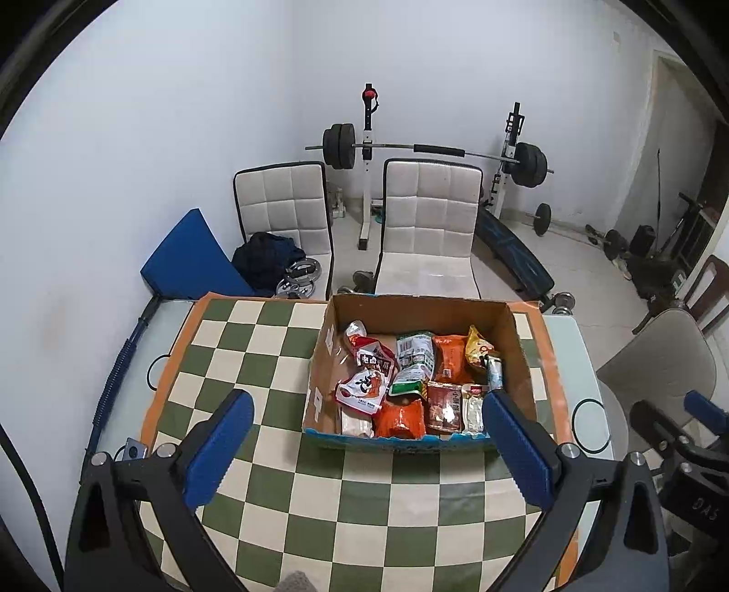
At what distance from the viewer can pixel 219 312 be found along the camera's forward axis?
60.7cm

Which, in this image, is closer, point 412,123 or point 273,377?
point 273,377

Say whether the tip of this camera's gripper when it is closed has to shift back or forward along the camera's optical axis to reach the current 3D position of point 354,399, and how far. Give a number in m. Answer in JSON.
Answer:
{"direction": "forward", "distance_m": 0.276}

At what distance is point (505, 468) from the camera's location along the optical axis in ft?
1.218

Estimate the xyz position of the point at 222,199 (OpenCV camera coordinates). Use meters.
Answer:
(-0.551, -0.418, 0.914)

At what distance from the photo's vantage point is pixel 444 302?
1.572 feet

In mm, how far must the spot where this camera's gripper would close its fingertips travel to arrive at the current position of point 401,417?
300

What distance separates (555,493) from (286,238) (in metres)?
1.194

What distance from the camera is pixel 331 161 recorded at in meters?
1.532

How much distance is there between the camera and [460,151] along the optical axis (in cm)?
144.3

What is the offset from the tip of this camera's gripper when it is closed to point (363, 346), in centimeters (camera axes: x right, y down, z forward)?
(-0.4, 3.1, 35.4)

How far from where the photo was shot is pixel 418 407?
423mm

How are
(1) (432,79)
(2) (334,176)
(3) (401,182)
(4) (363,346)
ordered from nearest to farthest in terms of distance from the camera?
(4) (363,346) < (3) (401,182) < (1) (432,79) < (2) (334,176)

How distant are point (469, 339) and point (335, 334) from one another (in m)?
0.247

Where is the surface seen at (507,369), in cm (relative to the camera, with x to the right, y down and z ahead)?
(24.7, 10.6, 43.6)

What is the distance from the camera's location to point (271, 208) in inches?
41.32

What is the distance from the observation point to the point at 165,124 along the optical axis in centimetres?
51.7

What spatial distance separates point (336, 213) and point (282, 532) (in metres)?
2.098

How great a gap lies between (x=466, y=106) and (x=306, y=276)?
1.631 m

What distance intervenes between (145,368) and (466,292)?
106.3 centimetres

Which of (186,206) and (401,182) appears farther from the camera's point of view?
(401,182)

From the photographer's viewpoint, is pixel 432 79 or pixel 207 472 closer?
pixel 207 472

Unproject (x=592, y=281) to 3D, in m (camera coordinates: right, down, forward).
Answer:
(1.772, -0.212, 1.650)

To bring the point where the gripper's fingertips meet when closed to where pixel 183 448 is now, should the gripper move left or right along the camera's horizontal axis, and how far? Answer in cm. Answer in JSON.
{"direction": "left", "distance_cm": 5.8}

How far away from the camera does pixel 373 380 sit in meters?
0.452

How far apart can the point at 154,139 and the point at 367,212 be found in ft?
5.250

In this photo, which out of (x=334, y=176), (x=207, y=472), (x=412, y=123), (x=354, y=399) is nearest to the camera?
(x=207, y=472)
